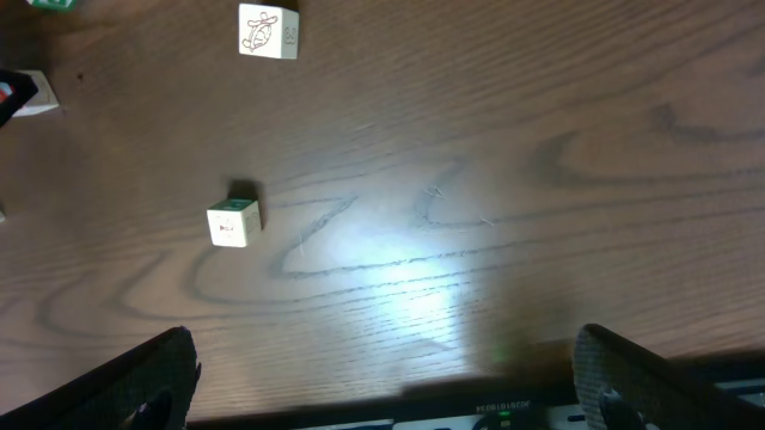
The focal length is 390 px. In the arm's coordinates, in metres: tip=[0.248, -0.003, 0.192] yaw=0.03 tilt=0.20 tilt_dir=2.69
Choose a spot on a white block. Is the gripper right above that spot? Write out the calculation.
White block: pixel (269, 23)
Spot straight below the gripper: (429, 169)
Offset right in the image ~ -0.103 m
Offset up in the image ~ 0.096 m
Image right, in the arm's axes = (cos(yaw), sin(yaw)) = (cos(0.03), sin(0.03)) = (1.000, 0.030)
Image up, in the arm's axes = (-sin(yaw), cos(yaw)) = (-0.030, 1.000)
Move = offset right * image right + offset up * image up = -0.103 * (1.000, 0.030) + 0.096 * (-0.030, 1.000) = (-0.106, 0.093) m
Target = tip + move = (0.248, -0.003) + (-0.106, 0.093) = (0.142, 0.090) m
Length of the move = sqrt((-0.106)**2 + 0.093**2) = 0.141 m
Lined up (within 0.02 m)? 0.141 >= 0.02, so no
